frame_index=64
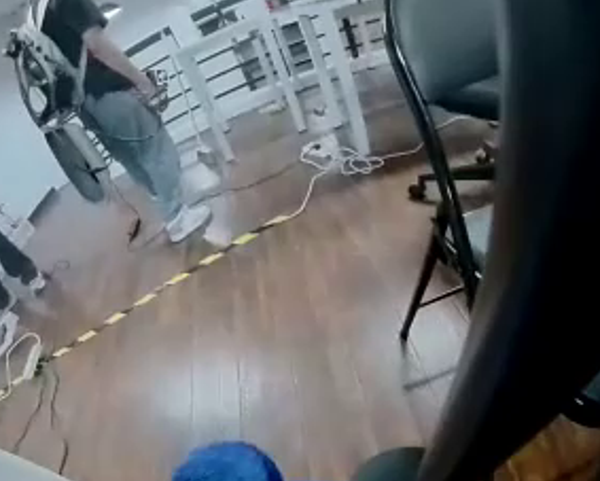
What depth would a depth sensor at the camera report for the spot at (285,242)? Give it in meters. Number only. 1.35
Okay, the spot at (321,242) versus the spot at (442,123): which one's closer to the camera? spot at (321,242)
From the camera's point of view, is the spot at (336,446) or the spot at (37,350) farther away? spot at (37,350)
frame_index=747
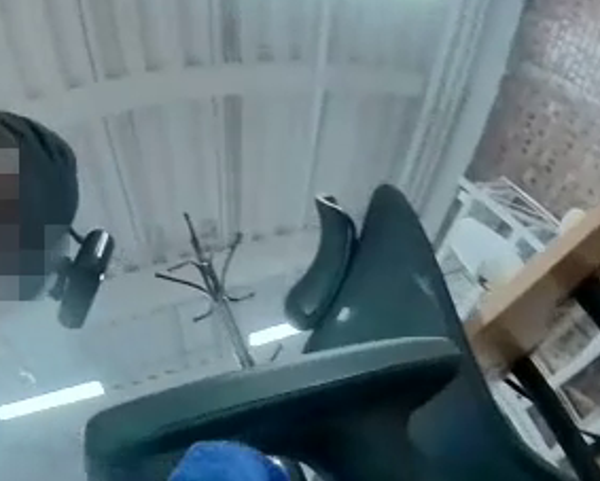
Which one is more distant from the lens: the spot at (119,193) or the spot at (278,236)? spot at (278,236)
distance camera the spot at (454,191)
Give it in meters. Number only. 3.01
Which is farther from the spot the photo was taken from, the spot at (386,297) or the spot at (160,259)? spot at (160,259)
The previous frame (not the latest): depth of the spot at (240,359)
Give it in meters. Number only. 0.96
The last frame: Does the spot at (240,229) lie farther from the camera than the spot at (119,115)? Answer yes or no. Yes
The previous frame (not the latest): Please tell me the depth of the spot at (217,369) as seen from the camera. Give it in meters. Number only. 0.95
